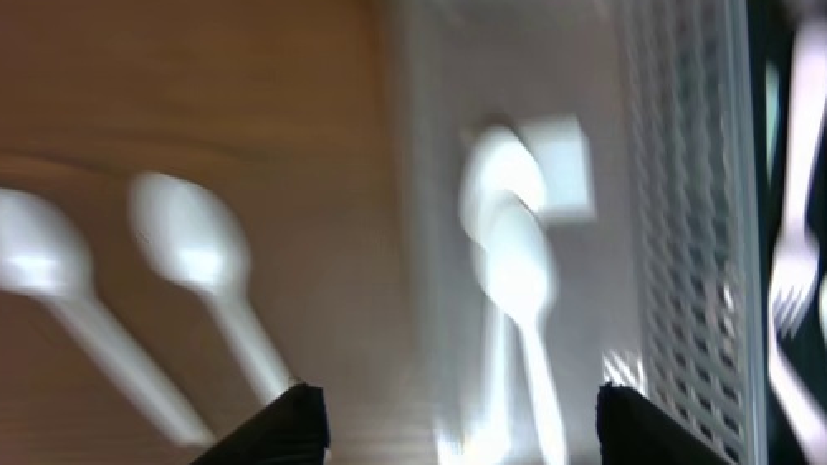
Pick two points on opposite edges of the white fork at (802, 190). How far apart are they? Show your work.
Actual span ~ 16.7 cm
Edges: (788, 333), (819, 19)
Span in pixels = sqrt((819 - 788)**2 + (333 - 19)**2) = 316 px
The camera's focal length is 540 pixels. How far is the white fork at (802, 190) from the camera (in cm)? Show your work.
Depth = focal length * actual span / span in pixels = 540 * 16.7 / 316 = 28.5 cm
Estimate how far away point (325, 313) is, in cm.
28.7
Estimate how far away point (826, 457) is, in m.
0.299
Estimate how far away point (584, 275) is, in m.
0.291
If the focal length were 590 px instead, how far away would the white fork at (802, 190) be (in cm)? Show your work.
Depth = focal length * actual span / span in pixels = 590 * 16.7 / 316 = 31.2 cm
